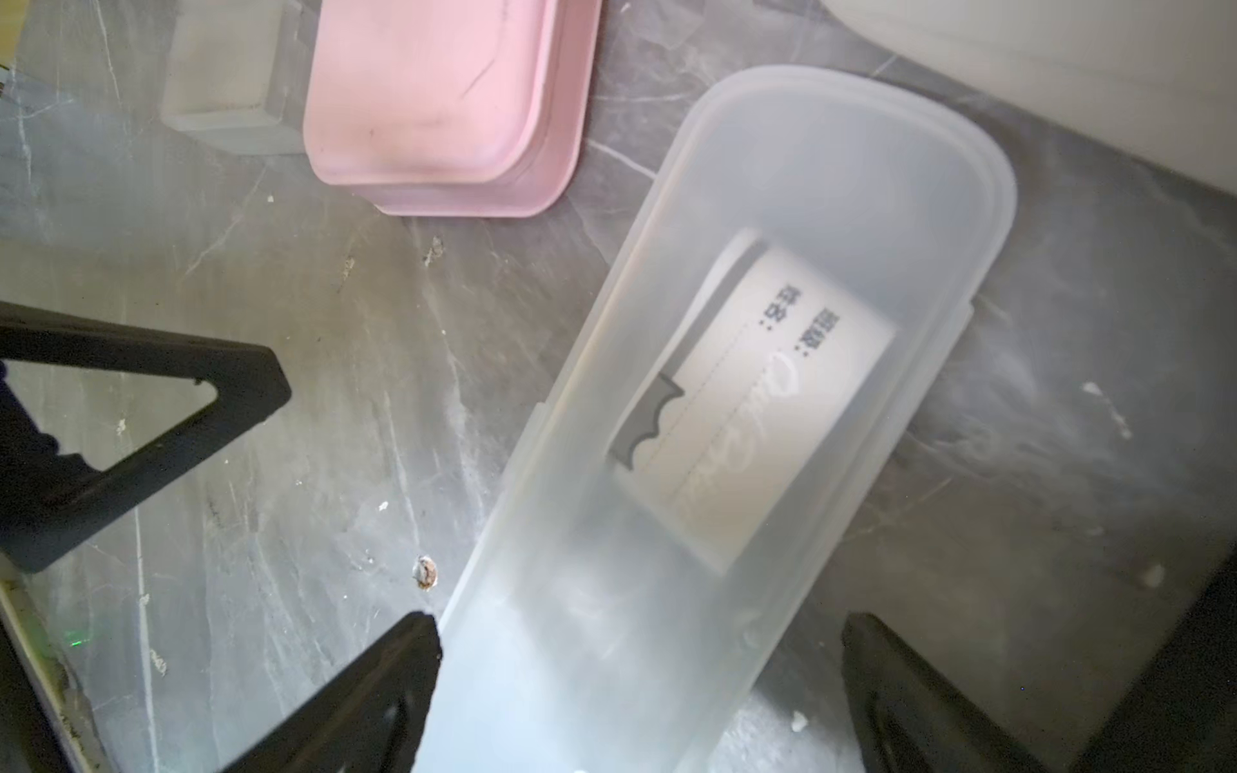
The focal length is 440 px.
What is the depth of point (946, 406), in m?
0.103
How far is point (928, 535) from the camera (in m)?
0.103
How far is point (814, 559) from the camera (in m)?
0.111
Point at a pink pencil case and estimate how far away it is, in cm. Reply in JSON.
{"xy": [448, 87], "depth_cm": 12.8}
